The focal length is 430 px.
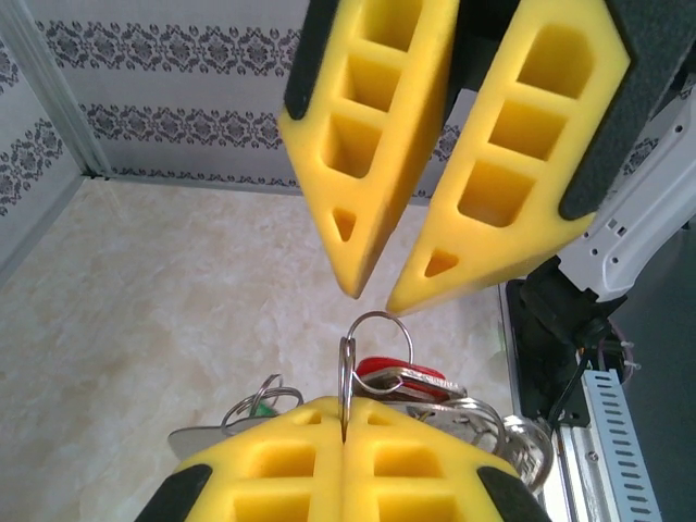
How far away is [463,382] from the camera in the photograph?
0.508 m

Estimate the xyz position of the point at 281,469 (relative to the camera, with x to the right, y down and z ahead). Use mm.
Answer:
(-10, 36, 74)

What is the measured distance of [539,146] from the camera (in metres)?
0.078

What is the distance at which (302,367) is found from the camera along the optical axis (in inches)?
20.67

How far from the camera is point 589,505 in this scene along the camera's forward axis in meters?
0.423

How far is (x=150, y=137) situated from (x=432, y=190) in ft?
1.696

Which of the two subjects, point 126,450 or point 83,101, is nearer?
point 126,450

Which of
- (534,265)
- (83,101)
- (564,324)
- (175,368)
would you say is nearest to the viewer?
(534,265)

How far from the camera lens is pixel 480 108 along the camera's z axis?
74mm

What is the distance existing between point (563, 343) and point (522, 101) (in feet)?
1.408

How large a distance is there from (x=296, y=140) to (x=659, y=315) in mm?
647

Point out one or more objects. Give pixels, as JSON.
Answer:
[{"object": "small ring", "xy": [377, 313]}, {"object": "red-tagged key", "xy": [383, 368]}]

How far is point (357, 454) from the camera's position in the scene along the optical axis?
6.8 centimetres

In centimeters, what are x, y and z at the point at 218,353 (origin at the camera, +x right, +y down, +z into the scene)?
(-15.4, 11.3, 53.8)

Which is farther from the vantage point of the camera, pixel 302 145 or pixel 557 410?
pixel 557 410

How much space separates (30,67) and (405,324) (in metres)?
0.697

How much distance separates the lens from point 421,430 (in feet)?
0.249

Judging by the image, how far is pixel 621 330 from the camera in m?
0.547
